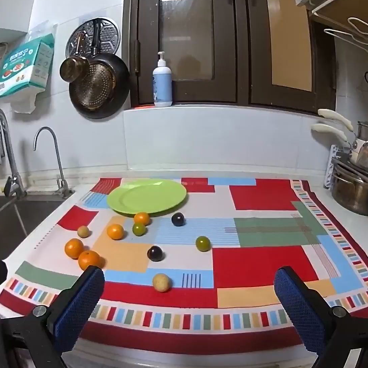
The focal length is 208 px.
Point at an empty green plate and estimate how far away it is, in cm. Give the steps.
Pixel: (147, 196)
Opposite edges: (106, 199), (186, 194)
Size in the image = √((186 - 106)² + (199 - 194)²) = 80 px
Physical size ≈ 21.8 cm
Depth = focal length × physical size / size in the image = 208 × 21.8 / 80 = 56.7 cm
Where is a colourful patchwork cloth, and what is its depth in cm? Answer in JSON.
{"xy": [263, 192], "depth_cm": 59.1}
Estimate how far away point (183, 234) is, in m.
0.420
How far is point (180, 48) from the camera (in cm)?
55.2
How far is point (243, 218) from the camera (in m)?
0.472
